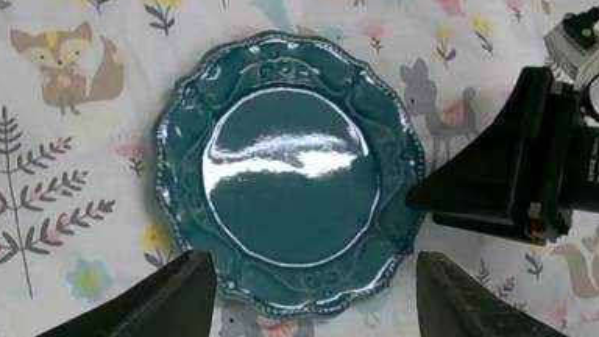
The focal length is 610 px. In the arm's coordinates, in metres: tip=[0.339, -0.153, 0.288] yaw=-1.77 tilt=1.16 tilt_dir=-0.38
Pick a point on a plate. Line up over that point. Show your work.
Plate: at (290, 156)
Where the gripper would land: (162, 313)
Gap right in the picture ≈ 0.083 m
Gap up in the picture ≈ 0.114 m
Picture right, in the arm's axes = (cos(yaw), sin(yaw)) = (cos(-1.77), sin(-1.77)) = (-0.198, -0.980)
Picture up, in the arm's axes = (-sin(yaw), cos(yaw)) = (0.980, -0.198)
Move = gap right × picture right + gap up × picture up = 0.083 × (-0.198, -0.980) + 0.114 × (0.980, -0.198) = (0.095, -0.104) m
Goal = tip + move = (0.339, -0.153) + (0.095, -0.104) = (0.434, -0.257) m
Distance to move = √(0.095² + (-0.104)²) = 0.141 m
Already lined up (within 0.02 m)? 0.141 ≥ 0.02, so no
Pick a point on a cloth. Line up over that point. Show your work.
Cloth: at (21, 46)
Where the gripper would land: (162, 313)
Gap right in the picture ≈ -0.100 m
Gap up in the picture ≈ 0.167 m
Picture right, in the arm's axes = (cos(yaw), sin(yaw)) = (cos(-1.77), sin(-1.77)) = (-0.198, -0.980)
Picture up, in the arm's axes = (-sin(yaw), cos(yaw)) = (0.980, -0.198)
Move = gap right × picture right + gap up × picture up = -0.100 × (-0.198, -0.980) + 0.167 × (0.980, -0.198) = (0.183, 0.065) m
Goal = tip + move = (0.339, -0.153) + (0.183, 0.065) = (0.522, -0.088) m
Distance to move = √(0.183² + 0.065²) = 0.194 m
Already lined up (within 0.02 m)? 0.194 ≥ 0.02, so no
